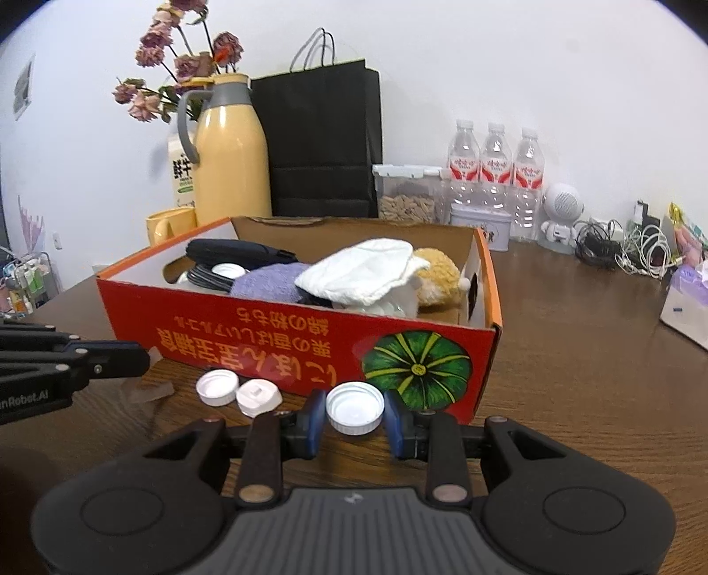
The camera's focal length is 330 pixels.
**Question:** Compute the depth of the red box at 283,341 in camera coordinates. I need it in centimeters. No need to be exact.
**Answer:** 19

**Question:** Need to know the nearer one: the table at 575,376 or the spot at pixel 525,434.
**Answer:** spot at pixel 525,434

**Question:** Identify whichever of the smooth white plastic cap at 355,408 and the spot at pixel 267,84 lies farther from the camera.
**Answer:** spot at pixel 267,84

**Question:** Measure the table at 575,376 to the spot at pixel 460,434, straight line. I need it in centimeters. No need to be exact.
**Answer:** 20

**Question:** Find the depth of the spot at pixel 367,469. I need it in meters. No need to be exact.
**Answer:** 0.16

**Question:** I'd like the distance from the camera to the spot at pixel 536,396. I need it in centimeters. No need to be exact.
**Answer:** 21

